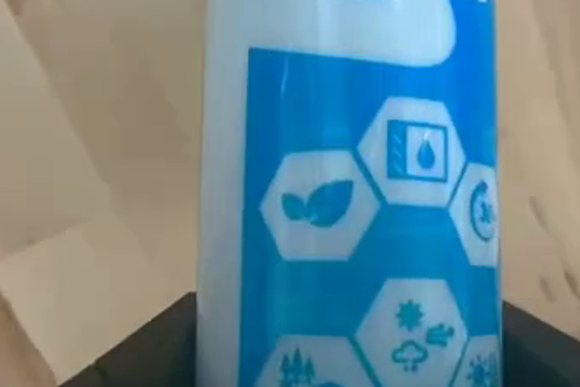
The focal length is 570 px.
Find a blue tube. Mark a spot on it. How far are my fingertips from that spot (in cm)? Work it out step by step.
Where the fingertips would meet: at (326, 315), depth ≈ 10.9 cm
Blue tube: at (348, 375), depth ≈ 6.6 cm
Forward = object depth − fingertip depth = 6.6 − 10.9 = -4.3 cm
Right of the fingertips ≈ -0.2 cm
Down from the fingertips ≈ 0.0 cm
Total distance = √(forward² + right² + down²) = √((-4.3)² + (-0.2)² + 0.0²) = 4.3 cm
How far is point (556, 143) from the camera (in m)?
0.180
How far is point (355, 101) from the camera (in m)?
0.069
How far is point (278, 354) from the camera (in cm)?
6.7
